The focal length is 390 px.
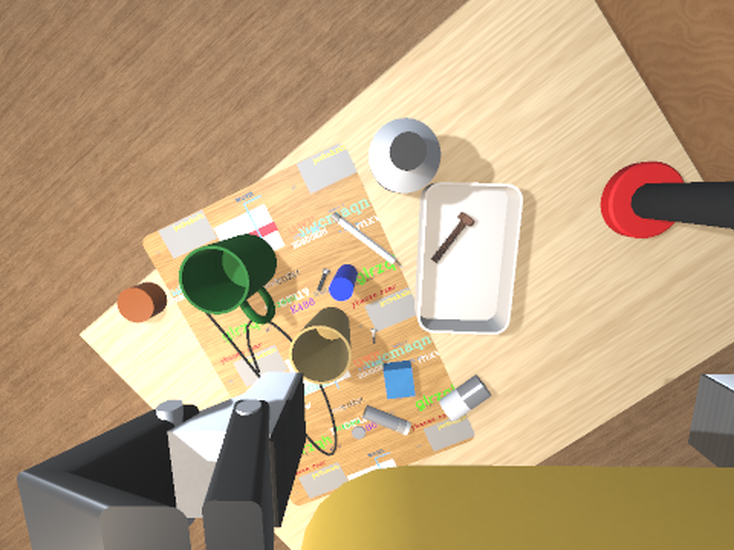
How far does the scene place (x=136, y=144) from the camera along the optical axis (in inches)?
47.60

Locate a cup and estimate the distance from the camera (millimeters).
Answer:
[323, 347], 493 millimeters

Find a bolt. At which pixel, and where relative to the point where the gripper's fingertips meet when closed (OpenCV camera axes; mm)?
(453,236), offset (73, -80, 373)

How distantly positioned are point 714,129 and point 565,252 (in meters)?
0.22

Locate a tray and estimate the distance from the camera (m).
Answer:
(471, 258), 0.488 m

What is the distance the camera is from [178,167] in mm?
1219

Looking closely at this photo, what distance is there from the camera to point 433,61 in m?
0.44

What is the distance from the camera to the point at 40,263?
51.26 inches

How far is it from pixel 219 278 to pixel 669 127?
567 mm

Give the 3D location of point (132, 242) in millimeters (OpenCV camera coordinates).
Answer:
(-767, -107, 1276)

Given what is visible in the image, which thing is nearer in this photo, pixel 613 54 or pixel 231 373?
pixel 613 54

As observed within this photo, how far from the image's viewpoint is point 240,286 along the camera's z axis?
50.2 cm

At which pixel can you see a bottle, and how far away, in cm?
[404,155], 31.4 cm

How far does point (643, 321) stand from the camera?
0.50 metres

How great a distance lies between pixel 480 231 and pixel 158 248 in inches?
16.22

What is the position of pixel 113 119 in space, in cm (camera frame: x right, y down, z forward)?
(-77.5, -47.4, 119.6)

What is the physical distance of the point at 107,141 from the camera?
1210mm

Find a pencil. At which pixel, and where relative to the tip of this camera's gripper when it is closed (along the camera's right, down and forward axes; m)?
(364, 239), offset (-0.035, -0.077, 0.386)

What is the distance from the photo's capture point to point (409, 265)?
0.50 metres

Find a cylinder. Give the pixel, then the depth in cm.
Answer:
(343,283), 42.1 cm

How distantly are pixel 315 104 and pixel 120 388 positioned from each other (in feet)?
3.91
